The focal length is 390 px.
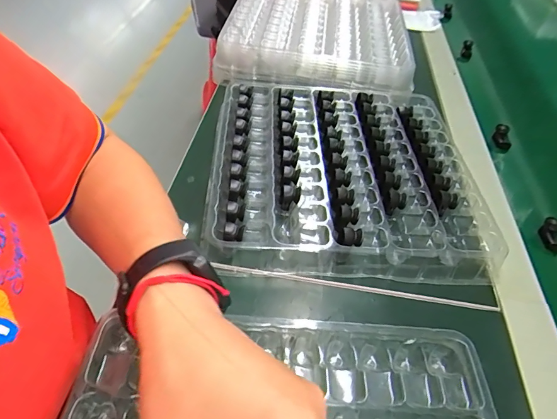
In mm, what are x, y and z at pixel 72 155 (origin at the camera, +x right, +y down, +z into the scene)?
(-137, -36, 262)

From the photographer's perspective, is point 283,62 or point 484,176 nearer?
point 484,176

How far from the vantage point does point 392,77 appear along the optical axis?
1.643ft

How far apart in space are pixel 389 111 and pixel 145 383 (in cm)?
40.9

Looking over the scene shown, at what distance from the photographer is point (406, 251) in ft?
1.074

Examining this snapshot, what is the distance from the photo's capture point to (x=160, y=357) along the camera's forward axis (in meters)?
0.166

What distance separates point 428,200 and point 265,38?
30.0cm

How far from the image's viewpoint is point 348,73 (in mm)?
502

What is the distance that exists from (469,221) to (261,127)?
0.230 meters

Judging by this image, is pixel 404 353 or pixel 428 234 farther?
pixel 428 234

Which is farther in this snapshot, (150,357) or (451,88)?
(451,88)

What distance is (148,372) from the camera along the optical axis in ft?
0.543

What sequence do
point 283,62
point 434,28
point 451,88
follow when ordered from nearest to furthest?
point 283,62
point 451,88
point 434,28

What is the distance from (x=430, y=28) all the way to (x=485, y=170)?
1.366ft

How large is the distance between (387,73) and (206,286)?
397 millimetres

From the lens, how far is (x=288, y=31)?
0.565 m

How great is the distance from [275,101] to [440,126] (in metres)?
0.191

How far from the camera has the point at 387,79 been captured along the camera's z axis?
0.502 metres

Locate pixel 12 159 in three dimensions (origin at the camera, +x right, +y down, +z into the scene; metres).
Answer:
(-0.140, -0.026, 0.207)

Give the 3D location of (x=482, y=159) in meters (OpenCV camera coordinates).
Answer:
(0.231, -0.056, 0.446)

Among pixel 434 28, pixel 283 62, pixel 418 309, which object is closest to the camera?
pixel 418 309

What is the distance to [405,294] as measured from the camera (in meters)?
0.323

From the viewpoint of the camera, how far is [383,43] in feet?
1.776
